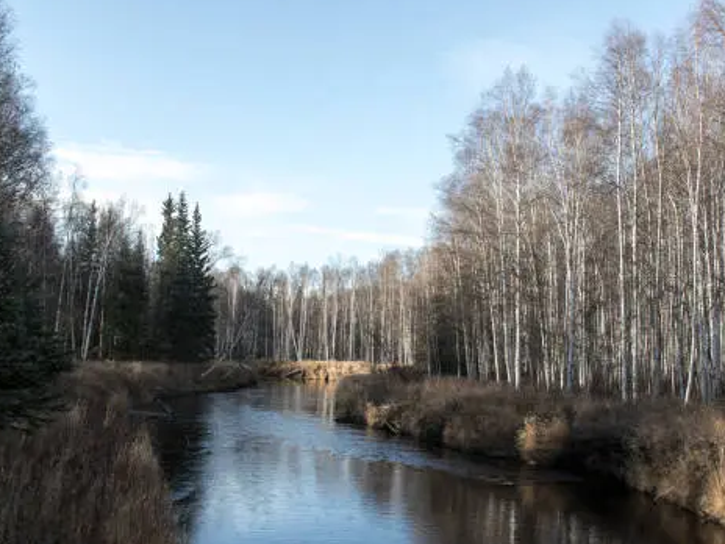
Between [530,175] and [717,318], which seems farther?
[530,175]

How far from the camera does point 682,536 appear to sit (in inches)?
499

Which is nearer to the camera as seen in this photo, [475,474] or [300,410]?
[475,474]

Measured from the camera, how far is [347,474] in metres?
18.0

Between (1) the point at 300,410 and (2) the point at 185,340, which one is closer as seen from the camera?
(1) the point at 300,410

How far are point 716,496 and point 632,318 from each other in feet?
32.0

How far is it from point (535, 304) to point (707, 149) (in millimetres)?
10770

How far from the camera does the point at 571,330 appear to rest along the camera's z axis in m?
22.7

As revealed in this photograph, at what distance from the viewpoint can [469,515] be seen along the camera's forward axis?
14023 mm

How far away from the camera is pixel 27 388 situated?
37.7 feet

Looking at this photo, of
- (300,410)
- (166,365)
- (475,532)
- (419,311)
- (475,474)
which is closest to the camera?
(475,532)

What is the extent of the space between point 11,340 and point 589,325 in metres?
23.1

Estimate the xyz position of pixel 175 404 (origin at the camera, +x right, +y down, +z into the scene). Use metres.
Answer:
(-8.83, 6.26, 33.62)

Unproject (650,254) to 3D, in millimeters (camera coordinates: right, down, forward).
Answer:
(9804, -611, 23413)

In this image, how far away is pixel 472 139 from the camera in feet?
91.2

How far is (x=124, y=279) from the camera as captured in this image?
45.5 m

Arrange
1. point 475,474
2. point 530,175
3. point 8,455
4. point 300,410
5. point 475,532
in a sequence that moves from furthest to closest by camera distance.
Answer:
1. point 300,410
2. point 530,175
3. point 475,474
4. point 475,532
5. point 8,455

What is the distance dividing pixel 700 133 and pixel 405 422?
14102 mm

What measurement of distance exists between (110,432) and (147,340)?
33.9 meters

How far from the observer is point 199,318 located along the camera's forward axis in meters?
49.9

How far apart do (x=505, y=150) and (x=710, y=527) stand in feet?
52.4

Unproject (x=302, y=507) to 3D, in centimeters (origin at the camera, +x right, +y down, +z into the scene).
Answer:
(-123, 483, 1447)

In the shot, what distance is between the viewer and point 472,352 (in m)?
39.4
